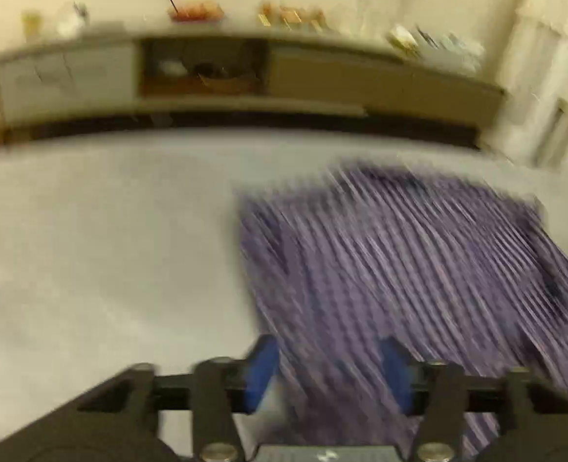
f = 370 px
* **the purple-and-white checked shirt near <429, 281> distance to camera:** 25.7 centimeters
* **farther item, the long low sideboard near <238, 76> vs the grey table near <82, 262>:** the long low sideboard
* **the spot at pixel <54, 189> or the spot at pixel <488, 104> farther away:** the spot at pixel <488, 104>
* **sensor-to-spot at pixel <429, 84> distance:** 133.1 centimeters
